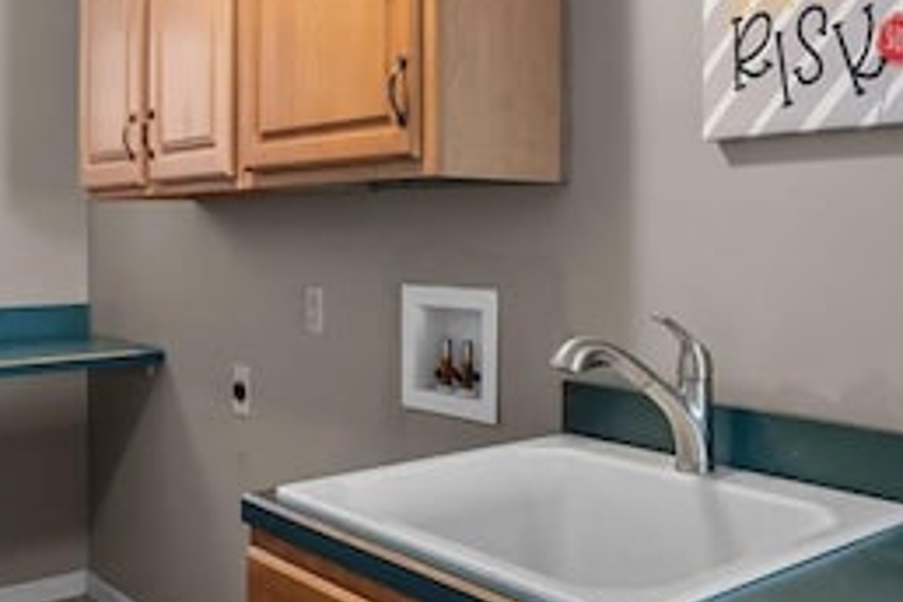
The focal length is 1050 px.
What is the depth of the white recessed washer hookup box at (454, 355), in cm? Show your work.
Edges: (449, 286), (449, 417)
Physical size ~ 26.6 cm
Size in the image = 417 - 286 = 131 px
Depth = focal length * physical size / size in the image = 1050 * 26.6 / 131 = 213.2 cm
